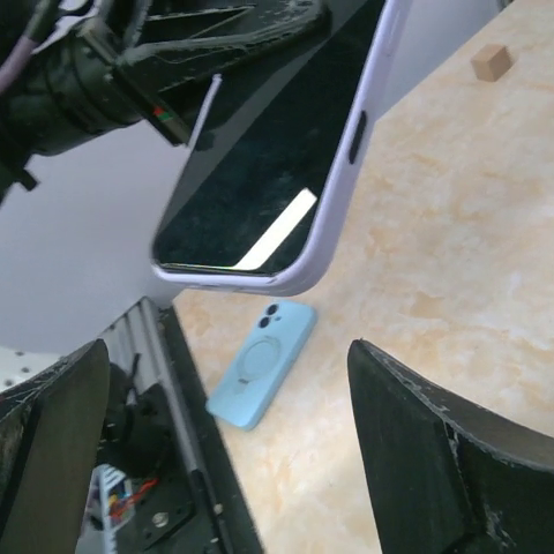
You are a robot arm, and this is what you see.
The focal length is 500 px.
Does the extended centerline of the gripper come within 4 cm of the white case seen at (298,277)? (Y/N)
Y.
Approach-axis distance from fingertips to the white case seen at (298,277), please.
0.5 in in the pointing direction.
